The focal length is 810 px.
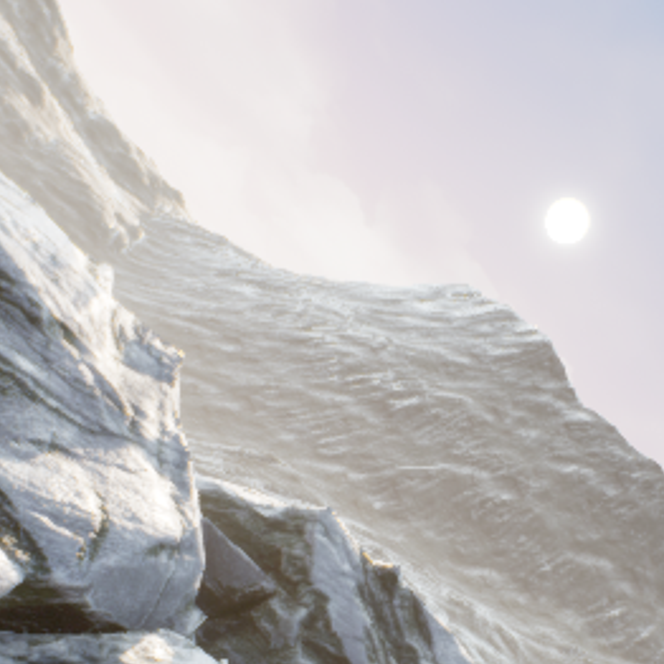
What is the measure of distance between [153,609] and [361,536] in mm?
60906

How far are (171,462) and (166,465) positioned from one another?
20 cm

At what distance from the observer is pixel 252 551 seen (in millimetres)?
23399

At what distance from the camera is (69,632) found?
1495 centimetres

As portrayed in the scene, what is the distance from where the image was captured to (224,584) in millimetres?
21333

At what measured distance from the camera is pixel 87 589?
14209 mm

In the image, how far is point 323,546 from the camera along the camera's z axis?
22.7 metres

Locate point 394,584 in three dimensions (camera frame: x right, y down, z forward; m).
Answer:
(1.89, 7.73, 23.61)

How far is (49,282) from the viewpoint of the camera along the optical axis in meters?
19.3

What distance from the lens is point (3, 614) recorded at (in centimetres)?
1413

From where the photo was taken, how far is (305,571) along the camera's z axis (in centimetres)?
2187

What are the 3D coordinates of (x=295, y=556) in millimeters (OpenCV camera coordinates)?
(-993, 6455, 22527)

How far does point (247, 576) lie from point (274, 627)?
1619 mm

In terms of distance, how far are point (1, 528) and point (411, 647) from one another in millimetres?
12968

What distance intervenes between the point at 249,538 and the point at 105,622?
8.91m

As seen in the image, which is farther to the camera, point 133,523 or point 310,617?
point 310,617

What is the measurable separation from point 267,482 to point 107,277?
2085 inches

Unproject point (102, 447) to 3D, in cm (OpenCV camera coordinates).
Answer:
(-459, 257, 1746)

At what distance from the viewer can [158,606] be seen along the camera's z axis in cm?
1647
